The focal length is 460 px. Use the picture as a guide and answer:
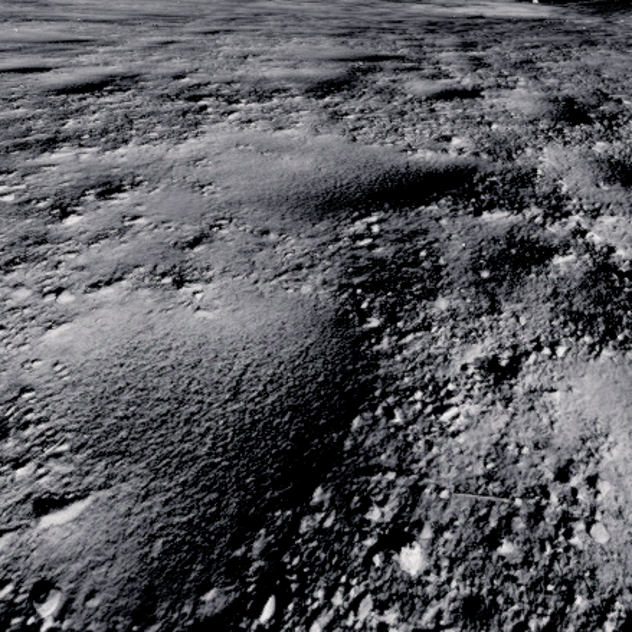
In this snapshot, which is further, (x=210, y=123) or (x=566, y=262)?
(x=210, y=123)

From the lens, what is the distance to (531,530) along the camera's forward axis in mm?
1002

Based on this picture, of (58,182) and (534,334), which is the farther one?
(58,182)

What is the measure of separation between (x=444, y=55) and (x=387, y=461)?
21.1 feet

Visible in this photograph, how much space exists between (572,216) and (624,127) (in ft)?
6.52

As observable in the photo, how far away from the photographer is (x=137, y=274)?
1.67 metres

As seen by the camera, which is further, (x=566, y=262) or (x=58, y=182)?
(x=58, y=182)

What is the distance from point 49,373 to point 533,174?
256 centimetres

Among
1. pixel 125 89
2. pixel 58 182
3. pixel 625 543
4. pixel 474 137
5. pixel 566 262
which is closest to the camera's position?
pixel 625 543

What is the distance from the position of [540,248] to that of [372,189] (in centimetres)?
87

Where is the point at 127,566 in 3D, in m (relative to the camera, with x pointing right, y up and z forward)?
(-0.36, -0.47, 0.93)

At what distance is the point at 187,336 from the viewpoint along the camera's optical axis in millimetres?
1428

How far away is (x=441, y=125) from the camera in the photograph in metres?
3.30

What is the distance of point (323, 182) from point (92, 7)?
993 centimetres

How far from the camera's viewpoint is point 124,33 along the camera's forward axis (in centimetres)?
649

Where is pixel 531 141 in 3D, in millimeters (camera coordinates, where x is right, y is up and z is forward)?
(1504, 1220, 3071)

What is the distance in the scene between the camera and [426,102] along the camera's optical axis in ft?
12.6

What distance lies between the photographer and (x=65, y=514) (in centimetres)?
100

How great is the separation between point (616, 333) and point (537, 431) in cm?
58

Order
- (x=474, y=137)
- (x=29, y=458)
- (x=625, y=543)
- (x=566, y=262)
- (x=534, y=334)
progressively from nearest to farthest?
(x=625, y=543) < (x=29, y=458) < (x=534, y=334) < (x=566, y=262) < (x=474, y=137)

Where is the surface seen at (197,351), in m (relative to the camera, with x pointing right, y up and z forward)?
(-0.35, -0.10, 1.38)

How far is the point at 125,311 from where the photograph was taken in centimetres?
151

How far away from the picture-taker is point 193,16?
29.8 feet
